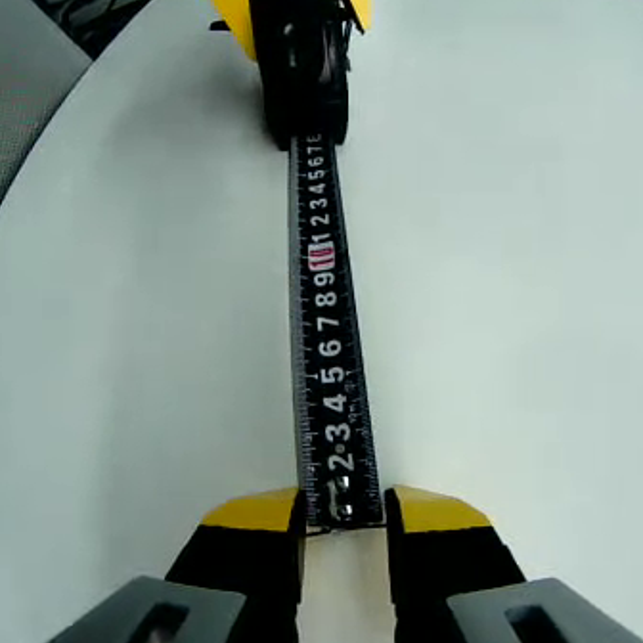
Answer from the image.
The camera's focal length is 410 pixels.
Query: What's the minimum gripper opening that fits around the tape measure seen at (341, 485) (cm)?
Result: Approx. 2.2 centimeters.
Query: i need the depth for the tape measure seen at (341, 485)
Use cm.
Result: Approx. 11.4 centimeters.
